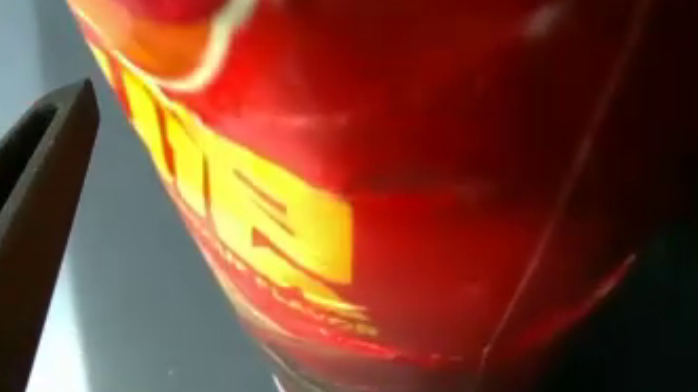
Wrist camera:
distance the surface at (167, 296) and the surface at (663, 342) 13.7cm
In terms of depth, which comes first from the camera: the surface at (28, 51) or the surface at (150, 323)? the surface at (150, 323)
Under 8cm from the camera, the surface at (258, 371)? (yes/no) no
